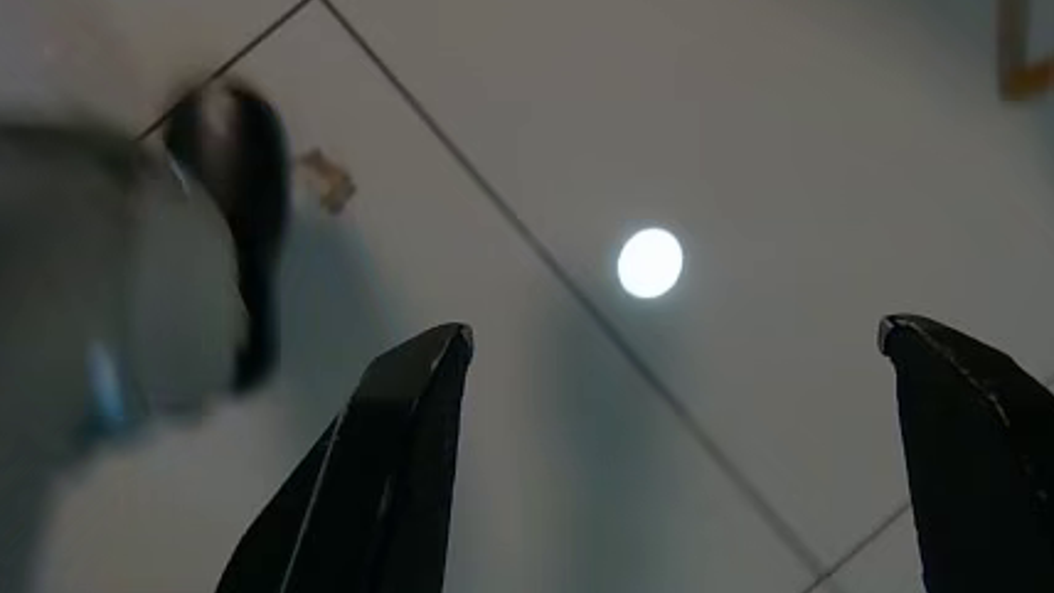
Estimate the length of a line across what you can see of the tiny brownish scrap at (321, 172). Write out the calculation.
True size ≈ 4.7 cm
Endpoints: (305, 150), (346, 205)
Size in the image = √((346 - 305)² + (205 - 150)²) = 69 px
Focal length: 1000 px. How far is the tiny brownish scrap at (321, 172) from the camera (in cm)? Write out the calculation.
Depth = focal length · true size / size in the image = 1000 · 4.7 / 69 = 68.1 cm
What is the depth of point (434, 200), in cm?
71.1
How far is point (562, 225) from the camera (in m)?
0.72
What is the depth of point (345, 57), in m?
0.69
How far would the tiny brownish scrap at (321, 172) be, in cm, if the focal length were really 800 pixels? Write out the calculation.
Depth = focal length · true size / size in the image = 800 · 4.7 / 69 = 54.5 cm
